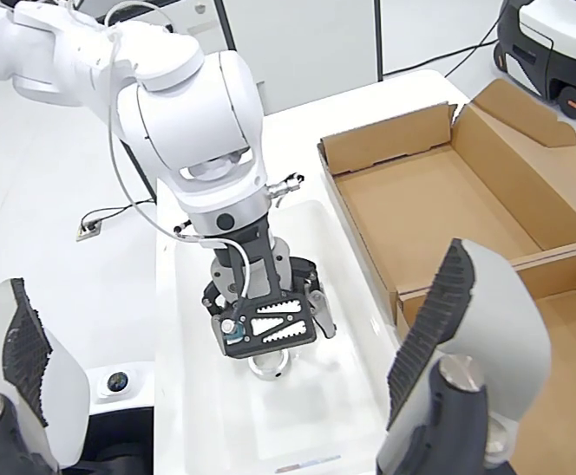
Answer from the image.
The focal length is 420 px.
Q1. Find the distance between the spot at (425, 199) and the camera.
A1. Close to 62.7 cm.

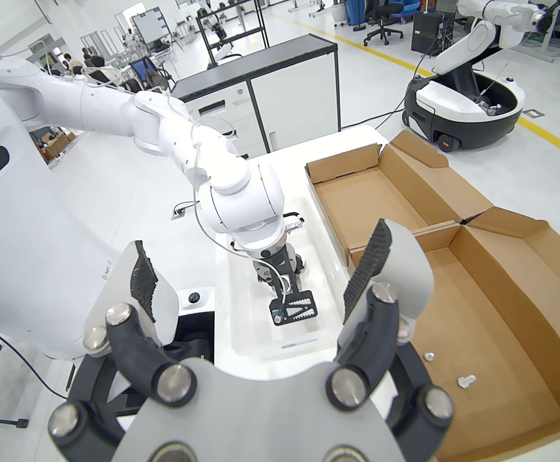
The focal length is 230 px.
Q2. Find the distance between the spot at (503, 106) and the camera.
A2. Close to 144.5 cm.

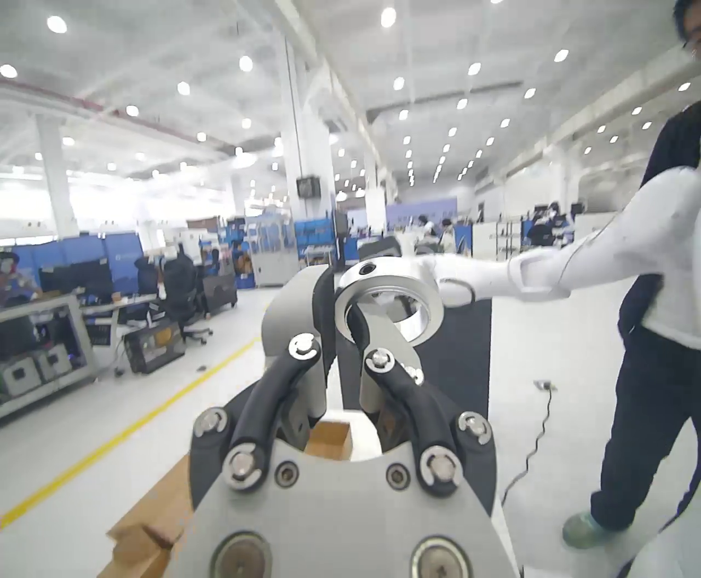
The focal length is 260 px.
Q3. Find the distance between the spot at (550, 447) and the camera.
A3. Close to 131.3 cm.

